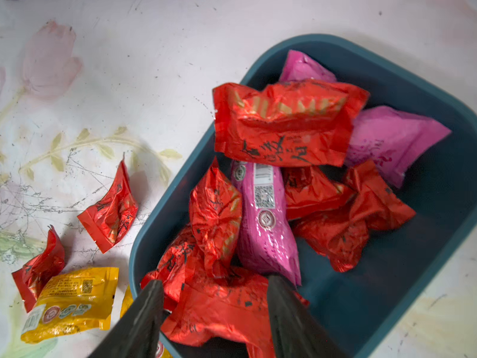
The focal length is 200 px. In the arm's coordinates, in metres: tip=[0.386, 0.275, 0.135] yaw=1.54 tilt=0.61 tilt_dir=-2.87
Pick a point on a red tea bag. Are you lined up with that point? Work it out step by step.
Red tea bag: at (220, 310)
Going straight down, the gripper lands at: (226, 262)
Error right in the image ≈ -0.003 m
Error up in the image ≈ -0.027 m
Image right, in the arm's axes = (cos(yaw), sin(yaw)) = (cos(1.54), sin(1.54)) = (0.031, 1.000)
Image up, in the arm's axes = (-sin(yaw), cos(yaw)) = (-1.000, 0.031)
Move = error right · image right + error up · image up = -0.003 · (0.031, 1.000) + (-0.027) · (-1.000, 0.031) = (0.027, -0.004) m
Goal = tip + move = (0.386, 0.275) + (0.027, -0.004) = (0.413, 0.271) m
Length of the move = √(0.027² + (-0.004)²) = 0.027 m
Lined up (within 0.02 m)? 0.027 ≥ 0.02, so no
